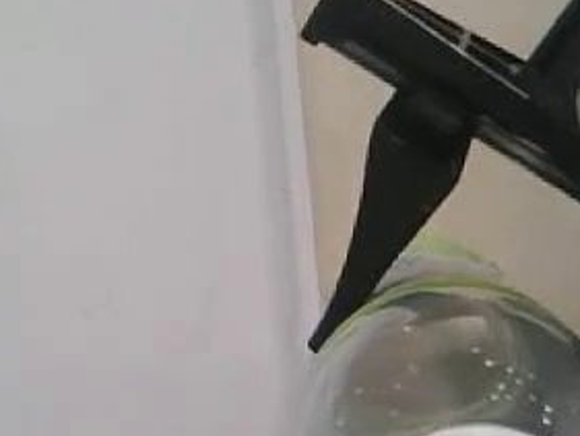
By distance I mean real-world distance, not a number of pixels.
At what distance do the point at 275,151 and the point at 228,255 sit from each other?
0.142ft

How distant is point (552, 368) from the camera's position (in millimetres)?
199

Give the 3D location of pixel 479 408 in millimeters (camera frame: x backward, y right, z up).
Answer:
(-186, 34, -34)

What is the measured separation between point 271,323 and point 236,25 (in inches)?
4.54

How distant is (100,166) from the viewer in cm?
39.8

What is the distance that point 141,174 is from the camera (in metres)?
0.396

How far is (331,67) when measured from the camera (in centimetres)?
39.2

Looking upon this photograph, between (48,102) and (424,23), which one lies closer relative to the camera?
(424,23)

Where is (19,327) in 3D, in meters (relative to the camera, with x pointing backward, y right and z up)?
(-0.397, -0.108, -0.044)

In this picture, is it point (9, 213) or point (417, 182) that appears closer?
point (417, 182)

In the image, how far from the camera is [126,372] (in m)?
0.390

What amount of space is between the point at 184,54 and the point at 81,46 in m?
0.042

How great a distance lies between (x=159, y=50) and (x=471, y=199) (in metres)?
0.132

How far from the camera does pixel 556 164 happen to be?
0.828ft

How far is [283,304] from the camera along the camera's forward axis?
1.266 feet

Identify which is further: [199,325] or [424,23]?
[199,325]

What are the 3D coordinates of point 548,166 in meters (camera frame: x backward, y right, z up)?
(-0.255, 0.061, 0.012)

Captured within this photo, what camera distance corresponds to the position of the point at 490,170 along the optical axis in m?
0.383

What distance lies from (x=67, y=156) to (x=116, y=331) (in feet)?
0.239

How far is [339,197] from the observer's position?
38.8 cm
